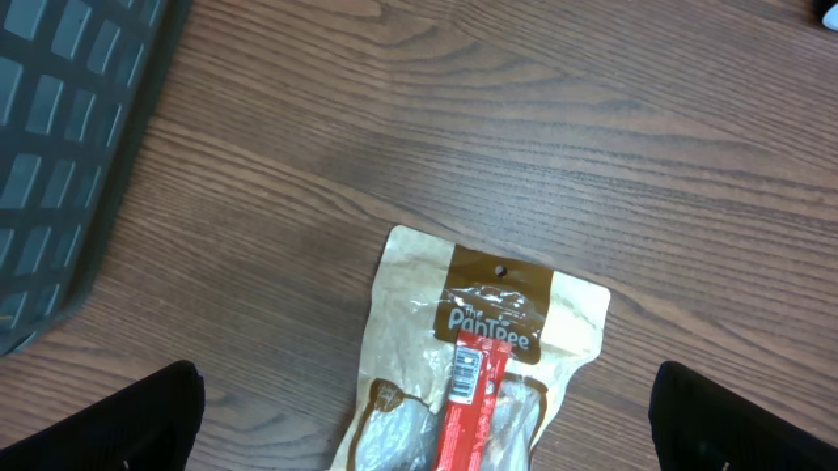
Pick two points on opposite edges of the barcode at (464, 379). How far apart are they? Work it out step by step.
Actual span ≈ 3.2 cm
Opposite edges: (461, 401), (469, 348)
Span in the image = √((469 − 461)² + (401 − 348)²) = 54 px
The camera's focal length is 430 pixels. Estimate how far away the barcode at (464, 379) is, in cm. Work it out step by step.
Distance = focal length × actual span ÷ span in the image = 430 × 3.2 ÷ 54 = 25.5 cm
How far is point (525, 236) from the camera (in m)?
0.288
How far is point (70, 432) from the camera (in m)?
0.064
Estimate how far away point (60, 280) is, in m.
0.244
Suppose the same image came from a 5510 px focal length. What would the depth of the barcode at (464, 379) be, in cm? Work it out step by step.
Distance = focal length × actual span ÷ span in the image = 5510 × 3.2 ÷ 54 = 326.5 cm
